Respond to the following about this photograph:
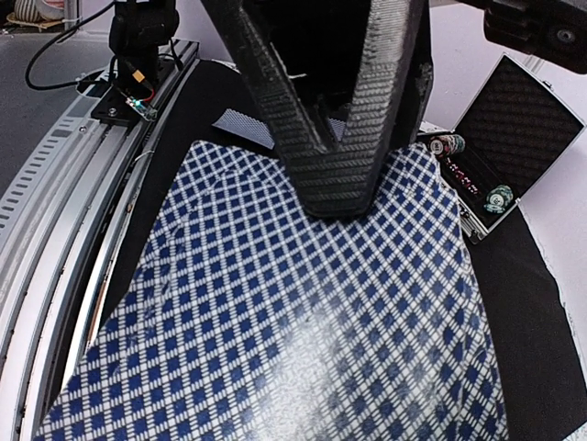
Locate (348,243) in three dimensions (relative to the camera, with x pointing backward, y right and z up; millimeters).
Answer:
(-63, 11, -5)

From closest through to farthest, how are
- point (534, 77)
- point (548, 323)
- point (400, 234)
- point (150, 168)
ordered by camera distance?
1. point (400, 234)
2. point (150, 168)
3. point (548, 323)
4. point (534, 77)

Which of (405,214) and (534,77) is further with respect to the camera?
(534,77)

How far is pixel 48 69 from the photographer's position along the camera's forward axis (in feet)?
1.261

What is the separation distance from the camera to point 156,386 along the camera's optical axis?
0.041 m

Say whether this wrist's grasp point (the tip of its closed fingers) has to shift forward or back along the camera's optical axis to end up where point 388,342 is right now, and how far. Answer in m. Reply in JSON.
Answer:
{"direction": "back", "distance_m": 0.044}

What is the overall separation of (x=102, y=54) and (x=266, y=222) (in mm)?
599

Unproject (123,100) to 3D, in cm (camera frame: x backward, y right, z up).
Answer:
(-36.9, -23.9, 16.4)

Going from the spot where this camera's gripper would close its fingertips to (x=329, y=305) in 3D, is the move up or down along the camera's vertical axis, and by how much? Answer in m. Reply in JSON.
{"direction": "up", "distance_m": 0.037}

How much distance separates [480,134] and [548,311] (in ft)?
1.182

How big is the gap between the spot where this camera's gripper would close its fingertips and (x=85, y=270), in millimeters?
255

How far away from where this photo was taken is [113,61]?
358 millimetres

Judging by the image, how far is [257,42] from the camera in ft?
0.236

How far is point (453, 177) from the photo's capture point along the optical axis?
484 mm

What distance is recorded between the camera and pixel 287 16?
0.255 feet

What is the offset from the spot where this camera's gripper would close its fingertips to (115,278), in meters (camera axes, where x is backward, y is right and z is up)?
(-0.130, -0.148, 0.003)

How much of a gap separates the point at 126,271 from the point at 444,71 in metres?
0.717

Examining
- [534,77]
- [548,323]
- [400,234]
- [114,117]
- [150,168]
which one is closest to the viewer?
[400,234]

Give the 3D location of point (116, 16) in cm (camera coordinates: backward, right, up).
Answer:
(-28.8, -22.3, 25.2)

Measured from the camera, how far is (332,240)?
6.4 cm

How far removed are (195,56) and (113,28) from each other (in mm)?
270

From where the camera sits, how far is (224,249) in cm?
6.0

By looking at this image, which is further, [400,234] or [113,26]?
[113,26]

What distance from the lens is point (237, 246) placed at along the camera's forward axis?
0.200 ft

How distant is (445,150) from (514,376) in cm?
38.6

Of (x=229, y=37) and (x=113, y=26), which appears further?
(x=113, y=26)

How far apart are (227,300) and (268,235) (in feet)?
0.054
